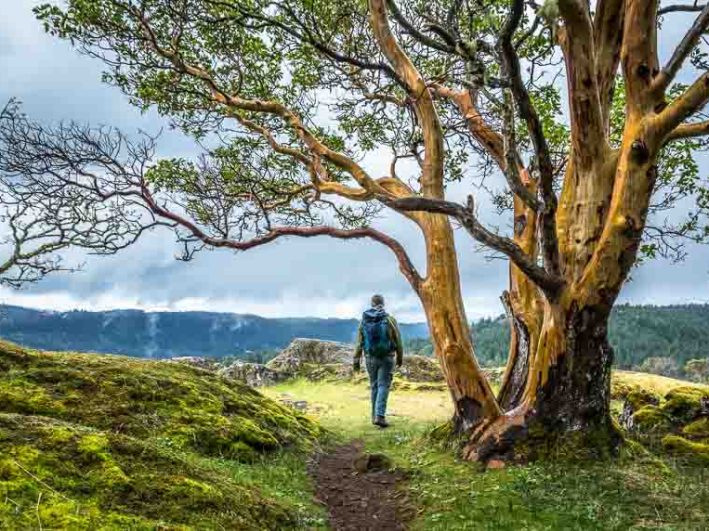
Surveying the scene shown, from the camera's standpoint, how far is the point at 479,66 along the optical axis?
514 centimetres

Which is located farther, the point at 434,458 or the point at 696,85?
the point at 434,458

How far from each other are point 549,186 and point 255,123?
857cm

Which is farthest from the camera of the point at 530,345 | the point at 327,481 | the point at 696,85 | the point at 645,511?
the point at 530,345

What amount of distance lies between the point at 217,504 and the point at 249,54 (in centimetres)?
1006

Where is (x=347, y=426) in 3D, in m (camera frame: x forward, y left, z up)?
(13.33, 0.19, -4.97)

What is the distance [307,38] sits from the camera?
362 inches

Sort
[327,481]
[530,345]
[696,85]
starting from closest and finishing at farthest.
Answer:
[696,85]
[327,481]
[530,345]

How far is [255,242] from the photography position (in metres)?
11.8

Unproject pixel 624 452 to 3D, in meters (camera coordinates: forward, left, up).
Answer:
(6.99, -4.47, -3.09)

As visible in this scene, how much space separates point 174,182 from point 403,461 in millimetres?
9428

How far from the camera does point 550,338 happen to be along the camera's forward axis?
24.1ft

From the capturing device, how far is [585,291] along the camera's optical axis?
6.92 metres

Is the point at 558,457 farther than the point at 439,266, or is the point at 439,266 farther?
the point at 439,266

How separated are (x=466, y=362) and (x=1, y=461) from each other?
7684 millimetres

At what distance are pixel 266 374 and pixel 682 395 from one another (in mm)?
19125

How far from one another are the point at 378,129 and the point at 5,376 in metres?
10.8

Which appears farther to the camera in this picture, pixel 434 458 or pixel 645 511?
pixel 434 458

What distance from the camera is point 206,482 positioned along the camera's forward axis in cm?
422

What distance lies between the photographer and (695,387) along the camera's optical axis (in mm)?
16045

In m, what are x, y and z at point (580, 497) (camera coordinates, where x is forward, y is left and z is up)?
(5.52, -2.94, -3.01)

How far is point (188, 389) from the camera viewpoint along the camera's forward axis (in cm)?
864

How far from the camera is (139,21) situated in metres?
9.39
